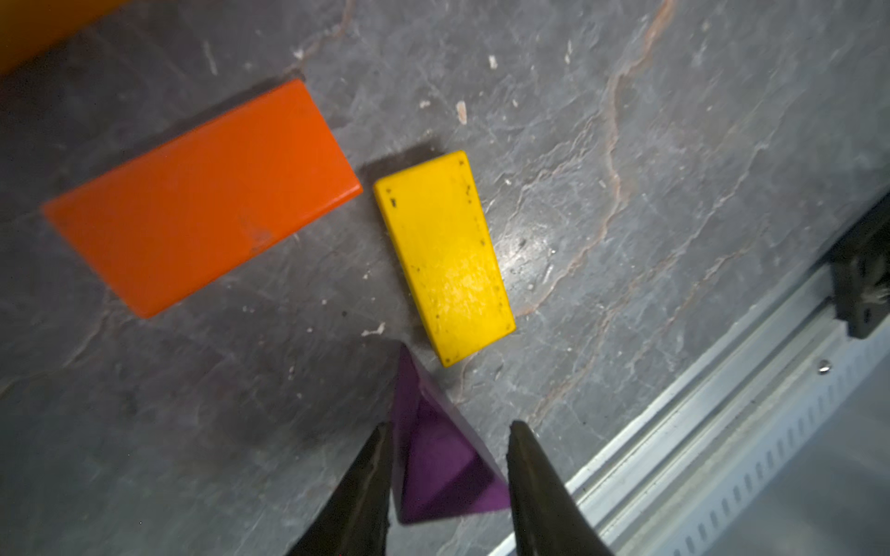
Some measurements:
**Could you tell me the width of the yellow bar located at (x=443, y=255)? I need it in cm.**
2.9 cm.

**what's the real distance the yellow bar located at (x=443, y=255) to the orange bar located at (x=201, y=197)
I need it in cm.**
6.2 cm.

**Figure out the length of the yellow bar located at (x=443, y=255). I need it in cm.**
5.9 cm.

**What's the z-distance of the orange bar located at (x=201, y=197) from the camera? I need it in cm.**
7.3 cm.

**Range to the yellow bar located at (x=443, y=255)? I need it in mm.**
95 mm.

